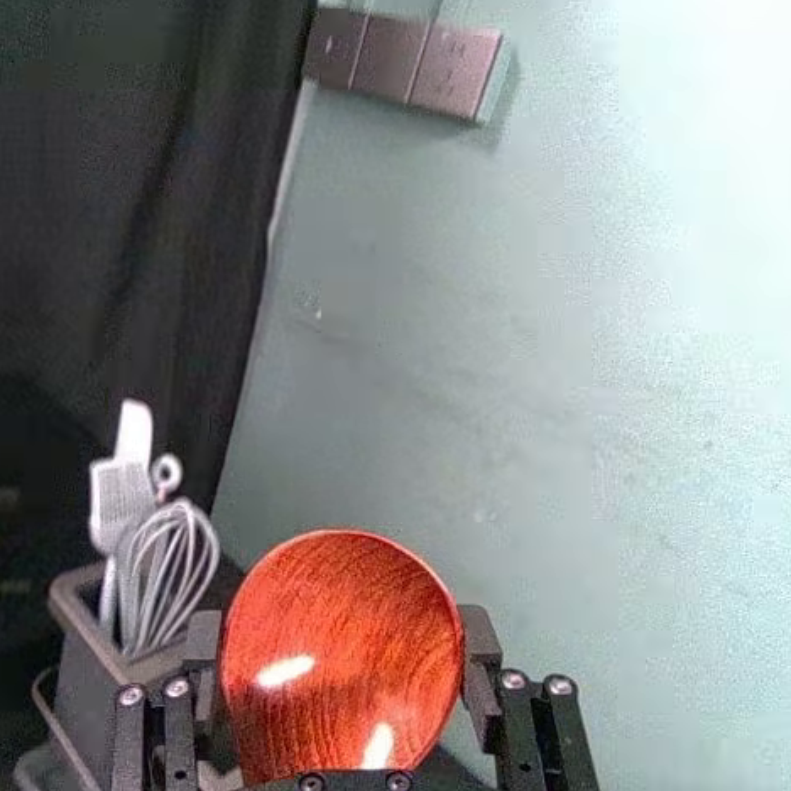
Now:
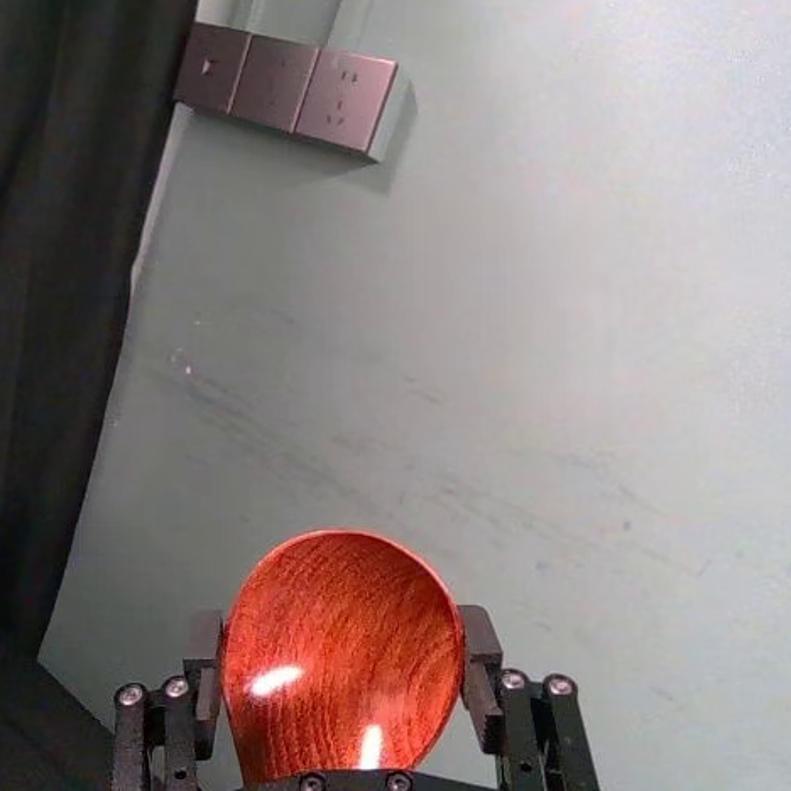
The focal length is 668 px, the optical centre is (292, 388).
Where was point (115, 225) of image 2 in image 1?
[254, 190]
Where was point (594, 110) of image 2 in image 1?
[686, 69]
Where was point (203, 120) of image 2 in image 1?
[327, 94]
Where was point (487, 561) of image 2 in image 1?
[580, 476]
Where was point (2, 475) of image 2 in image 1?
[168, 404]
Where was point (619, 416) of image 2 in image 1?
[702, 349]
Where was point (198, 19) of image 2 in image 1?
[321, 2]
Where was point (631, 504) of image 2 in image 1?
[711, 427]
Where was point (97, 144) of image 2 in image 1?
[237, 121]
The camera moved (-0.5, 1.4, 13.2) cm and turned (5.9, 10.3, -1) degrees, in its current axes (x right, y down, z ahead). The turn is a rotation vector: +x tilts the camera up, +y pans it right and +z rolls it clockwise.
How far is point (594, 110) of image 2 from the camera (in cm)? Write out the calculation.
Same point in image 1: (686, 69)
Lens distortion: small
Corrected for the turn = (686, 69) rotated by (-5.9, -10.3, 1) degrees = (531, 177)
Disparity in y = 177 − 110 = 67 px
Pixels from centre = 177 − 388 = -211 px
Depth = (focal length × move down − pixels from centre × move ahead) ÷ disparity = (668 × 1.4 − (-211) × 13.2) ÷ 67 = (935.2 − (-2785.2)) ÷ 67 = 3720.4 ÷ 67 = 55.5 cm
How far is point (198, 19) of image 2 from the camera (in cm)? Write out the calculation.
Same point in image 1: (321, 2)
Lens distortion: small
Corrected for the turn = (321, 2) rotated by (-5.9, -10.3, 1) degrees = (208, 86)
Disparity in y = 86 − 19 = 67 px
Pixels from centre = 86 − 388 = -302 px
Depth = (focal length × move down − pixels from centre × move ahead) ÷ disparity = (668 × 1.4 − (-302) × 13.2) ÷ 67 = (935.2 − (-3986.4)) ÷ 67 = 4921.6 ÷ 67 = 73.5 cm
